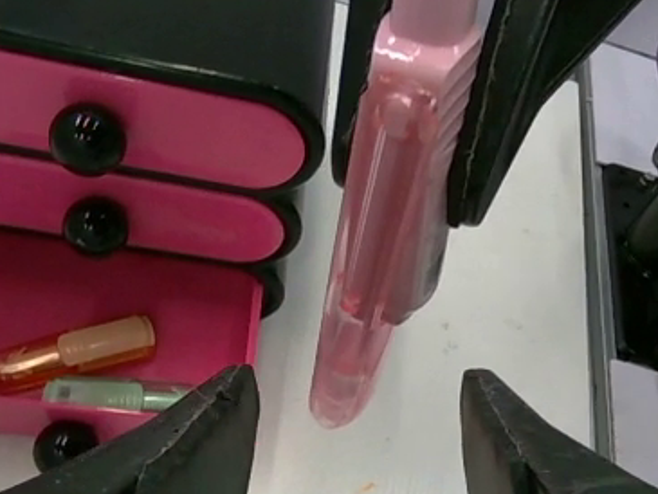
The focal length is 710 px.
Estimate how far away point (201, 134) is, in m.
0.304
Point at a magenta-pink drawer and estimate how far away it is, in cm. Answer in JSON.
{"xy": [103, 215], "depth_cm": 33.2}
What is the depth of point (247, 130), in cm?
30.3
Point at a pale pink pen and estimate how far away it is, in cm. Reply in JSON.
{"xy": [392, 215], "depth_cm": 10.1}
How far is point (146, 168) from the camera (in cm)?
32.2
